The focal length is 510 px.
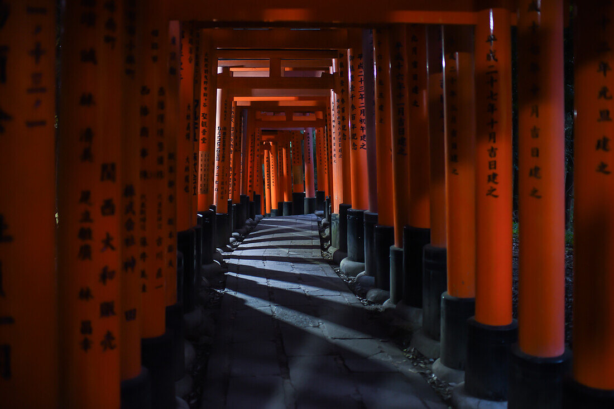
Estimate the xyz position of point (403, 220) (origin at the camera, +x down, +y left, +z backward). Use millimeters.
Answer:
(169, -1044, -5543)

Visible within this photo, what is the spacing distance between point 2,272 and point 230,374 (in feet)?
8.21

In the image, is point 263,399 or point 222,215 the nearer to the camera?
point 263,399

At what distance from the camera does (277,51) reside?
9.56m

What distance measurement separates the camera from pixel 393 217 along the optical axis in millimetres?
6055

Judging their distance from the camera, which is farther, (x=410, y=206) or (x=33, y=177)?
(x=410, y=206)

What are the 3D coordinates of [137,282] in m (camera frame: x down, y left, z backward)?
(0.40, 0.87, -2.61)

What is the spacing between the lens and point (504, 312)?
10.6ft

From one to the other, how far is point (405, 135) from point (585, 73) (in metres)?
2.94

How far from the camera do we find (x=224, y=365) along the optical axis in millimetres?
4176

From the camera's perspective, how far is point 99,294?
2141mm

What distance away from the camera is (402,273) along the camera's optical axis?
216 inches

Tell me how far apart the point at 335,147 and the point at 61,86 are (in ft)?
26.5

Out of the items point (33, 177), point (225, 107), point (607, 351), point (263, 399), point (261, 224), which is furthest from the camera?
point (261, 224)

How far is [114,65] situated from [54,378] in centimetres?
128

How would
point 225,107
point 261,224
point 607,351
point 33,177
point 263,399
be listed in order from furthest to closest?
1. point 261,224
2. point 225,107
3. point 263,399
4. point 607,351
5. point 33,177

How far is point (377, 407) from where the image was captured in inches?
136

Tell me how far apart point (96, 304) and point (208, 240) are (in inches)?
238

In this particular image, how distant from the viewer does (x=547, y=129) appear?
2.79m

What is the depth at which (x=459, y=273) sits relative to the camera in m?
3.83

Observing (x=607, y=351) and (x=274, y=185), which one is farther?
(x=274, y=185)

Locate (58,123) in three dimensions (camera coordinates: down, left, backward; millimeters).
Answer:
(-350, 1066, -2195)

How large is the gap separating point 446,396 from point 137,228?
8.19ft
